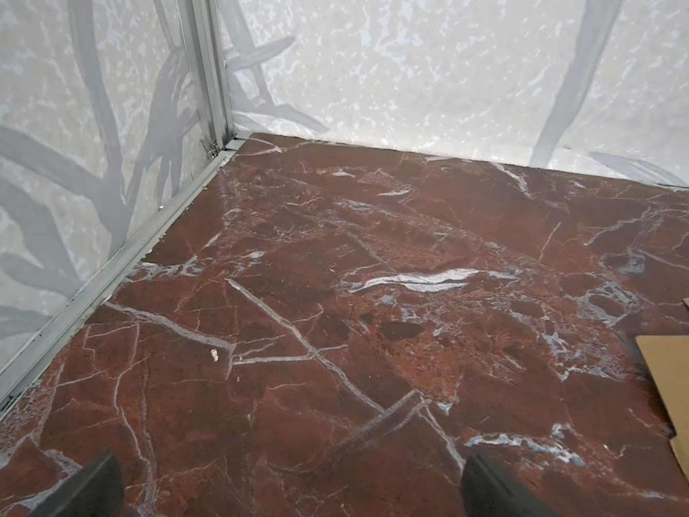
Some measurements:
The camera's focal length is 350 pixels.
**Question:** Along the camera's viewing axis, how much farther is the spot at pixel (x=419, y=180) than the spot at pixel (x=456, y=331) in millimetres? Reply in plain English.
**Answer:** The front-to-back separation from the spot at pixel (x=456, y=331) back to the spot at pixel (x=419, y=180) is 130 millimeters.

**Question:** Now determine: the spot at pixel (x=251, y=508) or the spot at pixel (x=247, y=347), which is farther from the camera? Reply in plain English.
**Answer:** Given the spot at pixel (x=251, y=508) and the spot at pixel (x=247, y=347), the farther one from the lens is the spot at pixel (x=247, y=347).

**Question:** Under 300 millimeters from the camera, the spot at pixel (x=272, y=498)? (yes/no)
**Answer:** Yes

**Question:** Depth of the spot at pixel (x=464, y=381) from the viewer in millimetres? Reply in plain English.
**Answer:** In camera coordinates, the spot at pixel (x=464, y=381) has a depth of 214 millimeters.

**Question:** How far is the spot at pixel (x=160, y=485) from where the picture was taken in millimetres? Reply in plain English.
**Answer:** The estimated depth of the spot at pixel (x=160, y=485) from the camera is 155 millimeters.

